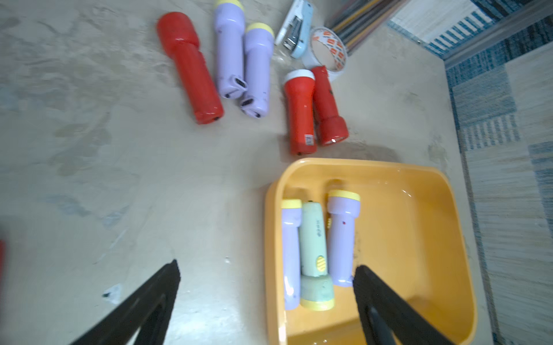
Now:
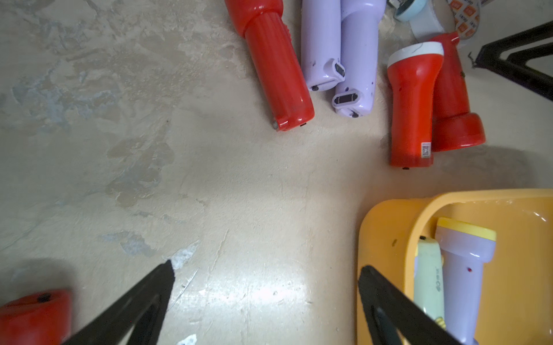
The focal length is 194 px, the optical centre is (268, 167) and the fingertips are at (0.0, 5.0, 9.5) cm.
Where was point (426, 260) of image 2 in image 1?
[310, 214]
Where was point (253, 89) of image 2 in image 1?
[180, 95]
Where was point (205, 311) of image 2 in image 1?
[132, 263]
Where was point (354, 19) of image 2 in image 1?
[252, 52]
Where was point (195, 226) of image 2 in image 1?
[126, 193]
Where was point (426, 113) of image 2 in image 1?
[307, 115]
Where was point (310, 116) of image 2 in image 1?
[221, 113]
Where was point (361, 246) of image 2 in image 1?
[265, 209]
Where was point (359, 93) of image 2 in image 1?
[255, 98]
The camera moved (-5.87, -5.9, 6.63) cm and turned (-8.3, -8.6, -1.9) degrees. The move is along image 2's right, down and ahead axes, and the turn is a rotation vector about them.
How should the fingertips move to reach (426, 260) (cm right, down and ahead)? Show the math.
In image 1: (310, 214)
Lens distortion: small
Corrected for the turn = (310, 214) rotated by (8.3, 8.6, 1.9) degrees = (339, 188)
Shift in x = 339 - 426 = -87 px
Pixels from centre = 339 - 268 = 71 px
Depth = (focal length × move right - pixels from centre × move ahead) / shift = (194 × (-5.87) - 71 × 6.63) / (-87) = (-1138.78 - 470.73) / (-87) = -1609.51 / (-87) = 18.5 cm
Right of the camera ≈ 15.2 cm
Down from the camera ≈ 8.3 cm
Offset = (right, down, depth) - fingertips = (15.2, 8.3, 18.5) - (0.0, 5.0, 9.5) = (15.2, 3.3, 9.0) cm
Between the fingers? no
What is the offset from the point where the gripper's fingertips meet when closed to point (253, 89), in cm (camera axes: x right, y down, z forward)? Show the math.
In image 1: (180, 95)
Lens distortion: small
Corrected for the turn = (180, 95) rotated by (8.3, 8.6, 1.9) degrees = (211, 64)
Shift in x = 211 - 253 = -42 px
Pixels from centre = 211 - 268 = -57 px
Depth = (focal length × move right - pixels from centre × move ahead) / shift = (194 × (-5.87) - (-57) × 6.63) / (-42) = (-1138.78 - (-377.91)) / (-42) = -760.87 / (-42) = 18.1 cm
Right of the camera ≈ -1.4 cm
Down from the camera ≈ -6.8 cm
Offset = (right, down, depth) - fingertips = (-1.4, -6.8, 18.1) - (0.0, 5.0, 9.5) = (-1.4, -11.8, 8.6) cm
Between the fingers? no
